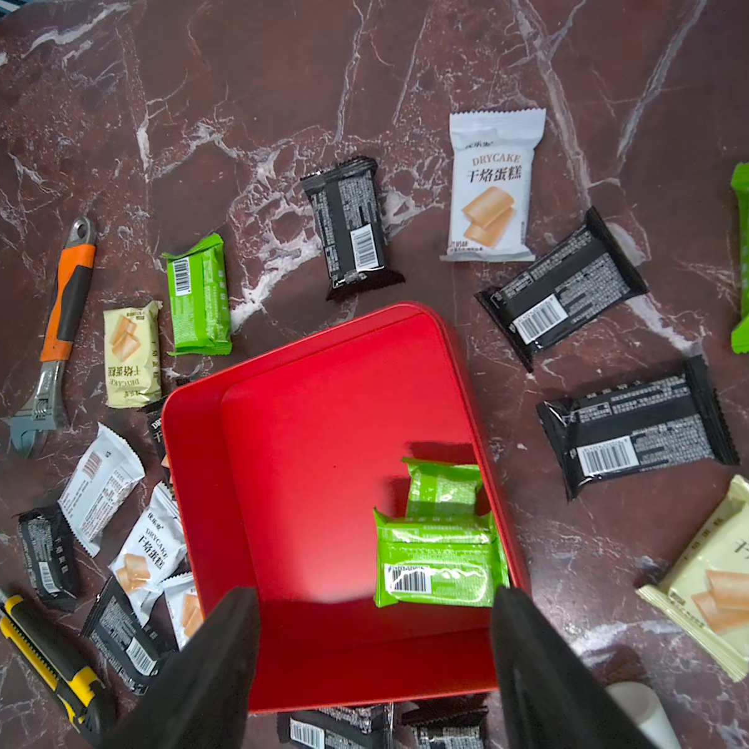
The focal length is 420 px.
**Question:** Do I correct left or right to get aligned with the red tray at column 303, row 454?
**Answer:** Left

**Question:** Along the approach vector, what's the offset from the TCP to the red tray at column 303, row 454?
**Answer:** Approx. 17.6 cm

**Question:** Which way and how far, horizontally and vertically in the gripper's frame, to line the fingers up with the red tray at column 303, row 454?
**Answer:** Left 5.0 cm, down 9.4 cm

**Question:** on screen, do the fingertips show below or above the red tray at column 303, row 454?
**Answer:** Below

